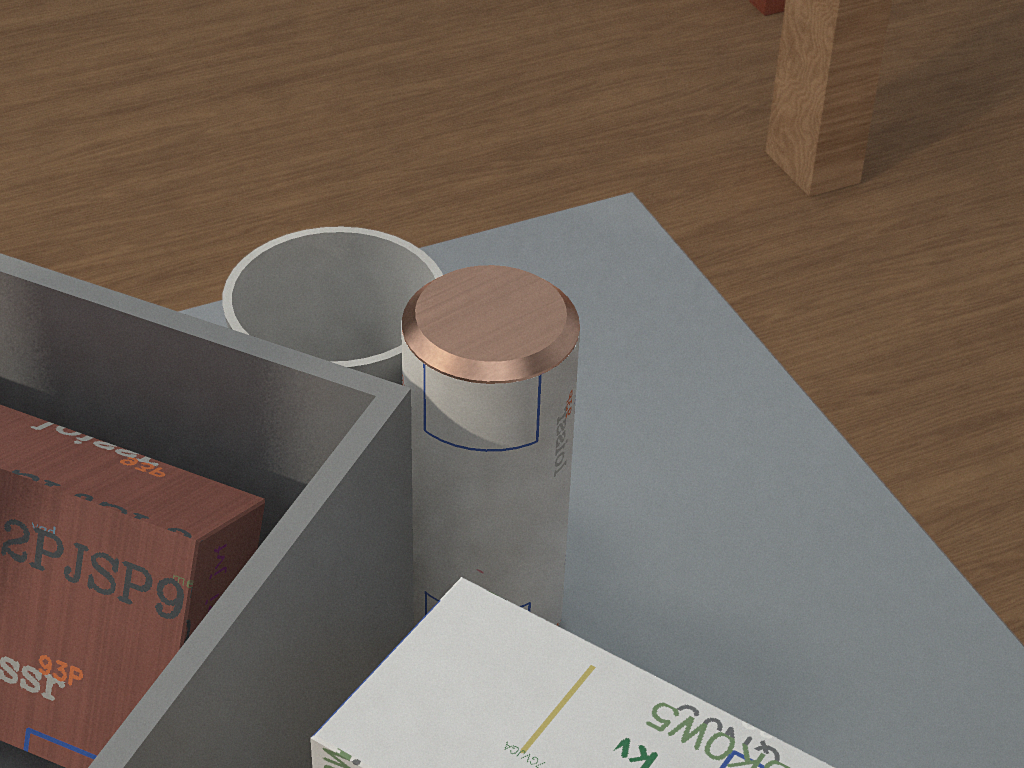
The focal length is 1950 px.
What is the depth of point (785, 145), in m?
2.016
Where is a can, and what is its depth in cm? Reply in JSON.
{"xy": [491, 434], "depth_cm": 57.4}
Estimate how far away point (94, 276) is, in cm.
187.9
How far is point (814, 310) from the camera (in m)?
1.868
